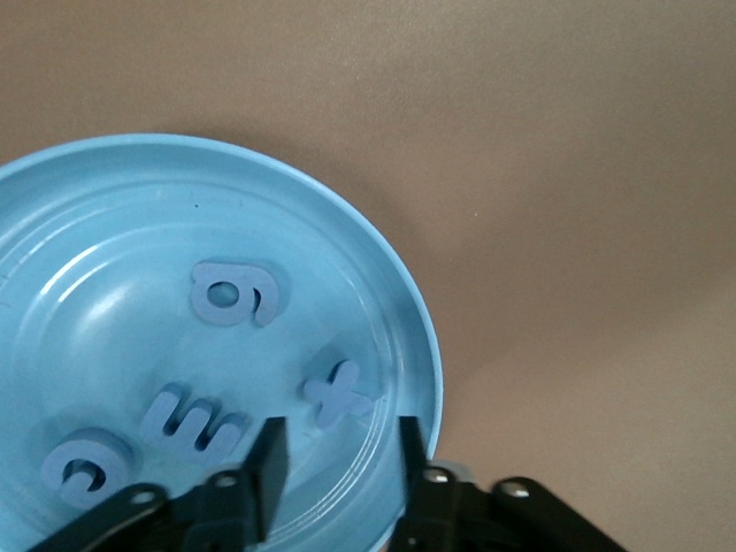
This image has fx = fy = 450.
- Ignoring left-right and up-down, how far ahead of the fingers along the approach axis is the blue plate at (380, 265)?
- Approximately 1.0 cm.
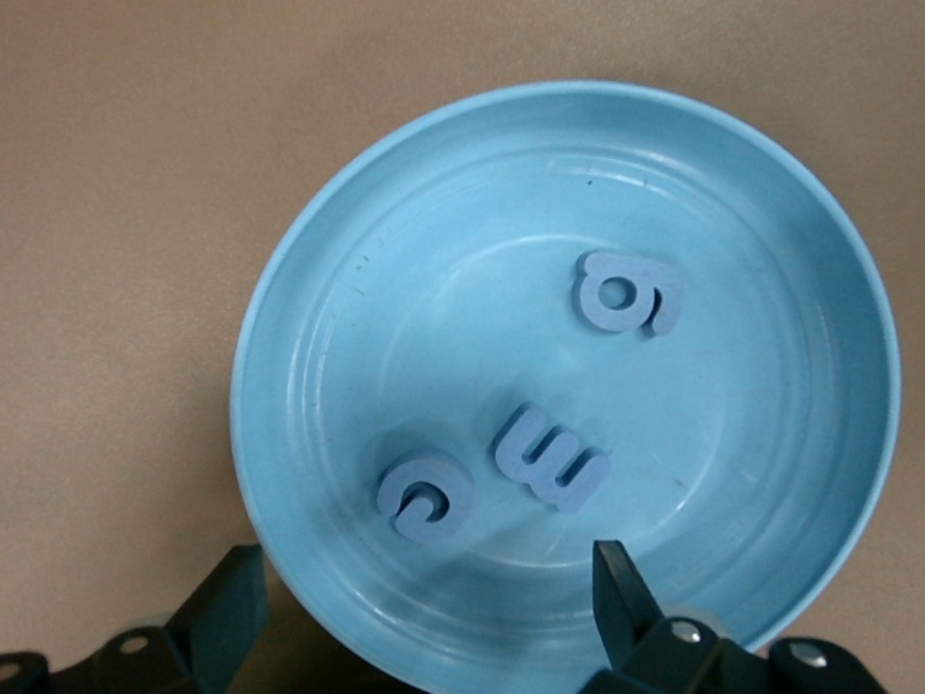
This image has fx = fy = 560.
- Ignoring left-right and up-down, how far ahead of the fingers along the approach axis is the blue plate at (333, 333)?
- Approximately 2.0 cm.
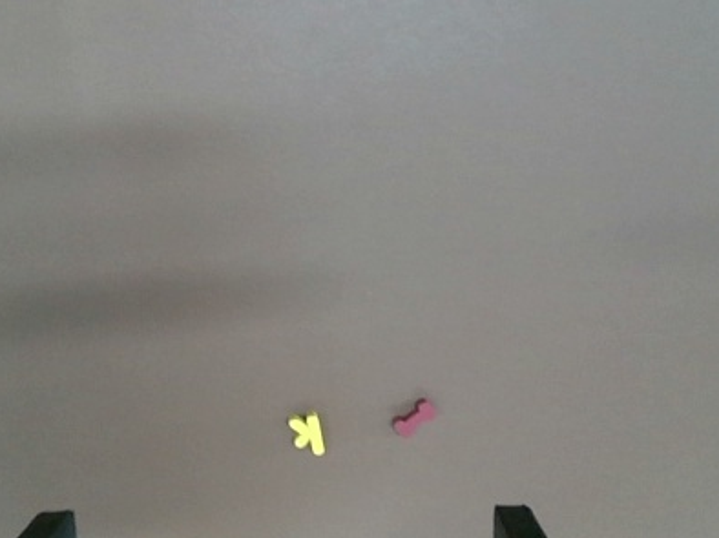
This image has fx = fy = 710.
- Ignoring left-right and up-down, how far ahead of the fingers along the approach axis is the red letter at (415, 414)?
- Approximately 36.2 cm.
